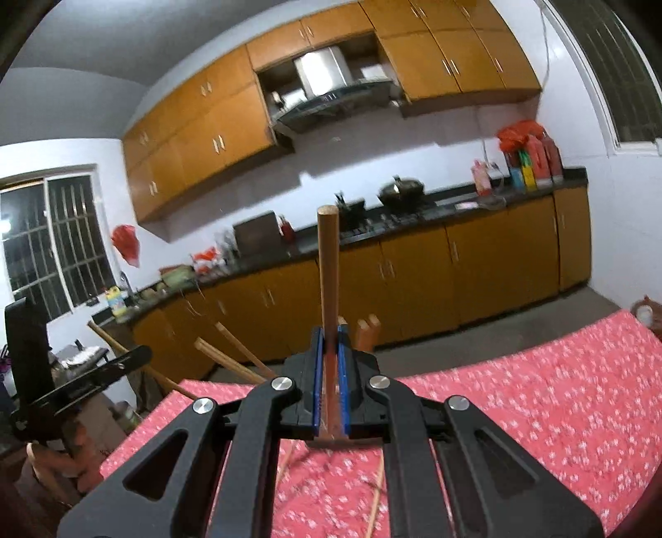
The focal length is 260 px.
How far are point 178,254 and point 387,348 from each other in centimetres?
220.8

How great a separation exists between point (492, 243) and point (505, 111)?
49.04 inches

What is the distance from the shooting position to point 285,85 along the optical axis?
167.2cm

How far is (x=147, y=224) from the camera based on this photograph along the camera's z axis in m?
2.068

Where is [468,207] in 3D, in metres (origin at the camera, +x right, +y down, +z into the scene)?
(0.751, -0.331, 1.219)

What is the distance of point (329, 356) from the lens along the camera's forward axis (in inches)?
4.25

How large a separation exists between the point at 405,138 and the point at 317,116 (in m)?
0.661

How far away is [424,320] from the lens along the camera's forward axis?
4.744ft

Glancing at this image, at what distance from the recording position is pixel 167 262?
2.258 meters

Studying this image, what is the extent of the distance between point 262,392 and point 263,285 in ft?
5.091

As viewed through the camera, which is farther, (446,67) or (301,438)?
(446,67)

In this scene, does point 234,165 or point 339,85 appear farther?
point 234,165

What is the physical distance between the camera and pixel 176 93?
148.3 cm

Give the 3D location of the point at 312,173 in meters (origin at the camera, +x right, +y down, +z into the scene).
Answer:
(-0.141, -0.736, 1.871)

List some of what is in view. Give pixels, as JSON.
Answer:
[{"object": "leaning chopsticks", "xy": [226, 359]}]

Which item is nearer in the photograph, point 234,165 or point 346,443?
point 346,443

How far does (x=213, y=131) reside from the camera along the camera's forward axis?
1540mm

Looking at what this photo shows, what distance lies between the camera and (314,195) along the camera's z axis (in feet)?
6.287
